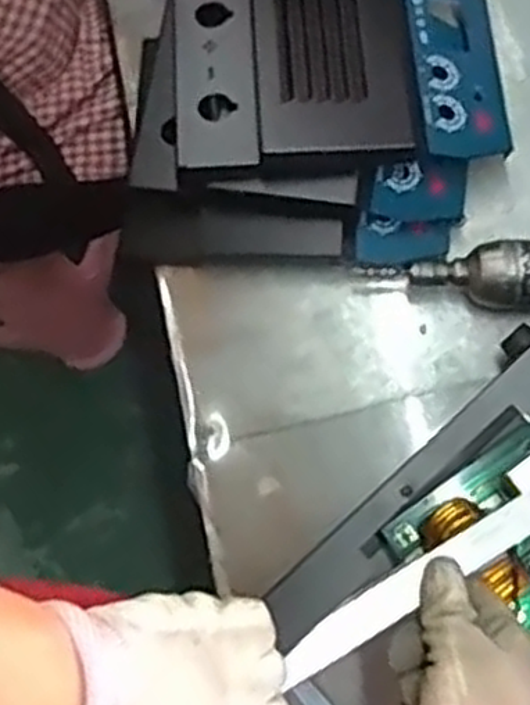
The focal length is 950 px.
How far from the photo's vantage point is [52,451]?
55.17 inches

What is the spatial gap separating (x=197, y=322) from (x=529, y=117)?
25.9 centimetres

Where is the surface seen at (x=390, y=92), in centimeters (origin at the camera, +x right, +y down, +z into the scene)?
(7.6, -15.7, 56.1)

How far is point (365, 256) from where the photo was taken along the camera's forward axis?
1.938 feet

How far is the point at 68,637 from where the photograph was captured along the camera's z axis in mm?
344

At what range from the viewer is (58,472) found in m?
1.394

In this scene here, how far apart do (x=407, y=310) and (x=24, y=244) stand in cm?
41.6

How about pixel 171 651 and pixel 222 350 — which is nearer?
pixel 171 651

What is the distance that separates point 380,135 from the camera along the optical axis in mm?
551

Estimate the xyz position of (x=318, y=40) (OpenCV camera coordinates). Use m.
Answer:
(0.033, -0.194, 0.583)

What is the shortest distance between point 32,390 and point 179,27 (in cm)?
91.5

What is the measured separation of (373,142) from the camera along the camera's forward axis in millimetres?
551

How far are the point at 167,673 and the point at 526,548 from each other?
24.3 centimetres

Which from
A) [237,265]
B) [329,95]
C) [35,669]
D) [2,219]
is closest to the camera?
[35,669]

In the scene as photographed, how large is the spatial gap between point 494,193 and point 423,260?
3.07 inches

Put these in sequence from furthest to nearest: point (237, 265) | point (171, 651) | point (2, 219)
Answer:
point (2, 219), point (237, 265), point (171, 651)

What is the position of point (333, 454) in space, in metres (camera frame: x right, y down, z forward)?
(0.043, 0.063, 0.597)

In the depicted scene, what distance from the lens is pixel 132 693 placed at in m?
0.354

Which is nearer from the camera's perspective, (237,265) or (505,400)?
(505,400)

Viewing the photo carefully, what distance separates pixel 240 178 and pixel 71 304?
82.0cm

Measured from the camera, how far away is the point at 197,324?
618mm

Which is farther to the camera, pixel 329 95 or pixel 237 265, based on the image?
pixel 237 265

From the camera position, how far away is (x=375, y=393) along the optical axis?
59.8 centimetres
